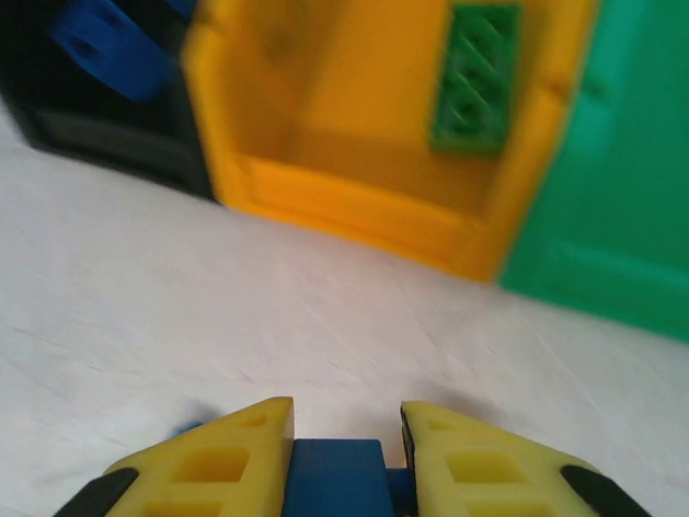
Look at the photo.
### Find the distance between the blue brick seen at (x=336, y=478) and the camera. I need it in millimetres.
73

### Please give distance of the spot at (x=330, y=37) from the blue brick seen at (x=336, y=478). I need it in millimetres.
209

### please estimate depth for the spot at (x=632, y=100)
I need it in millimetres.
186

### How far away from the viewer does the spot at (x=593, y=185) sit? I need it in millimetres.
186

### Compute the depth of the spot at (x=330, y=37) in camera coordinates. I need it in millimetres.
219

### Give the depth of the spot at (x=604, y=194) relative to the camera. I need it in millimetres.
185

